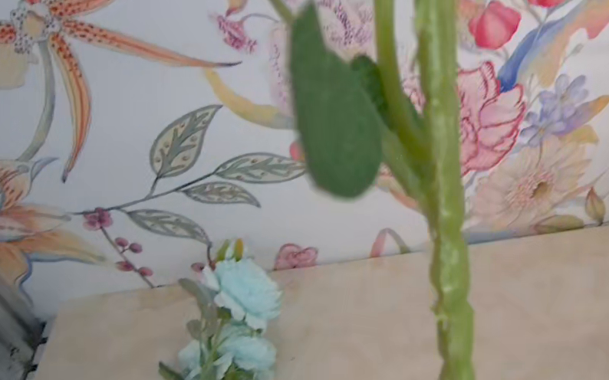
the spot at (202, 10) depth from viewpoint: 43.7 centimeters.
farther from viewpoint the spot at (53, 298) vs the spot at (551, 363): The spot at (53, 298).
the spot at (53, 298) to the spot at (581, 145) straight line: 56.2 centimeters.
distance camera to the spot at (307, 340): 52.0 centimeters.
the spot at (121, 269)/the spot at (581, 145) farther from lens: The spot at (121, 269).
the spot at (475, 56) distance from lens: 43.9 centimeters.
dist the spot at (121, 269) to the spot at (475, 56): 40.1 centimeters.
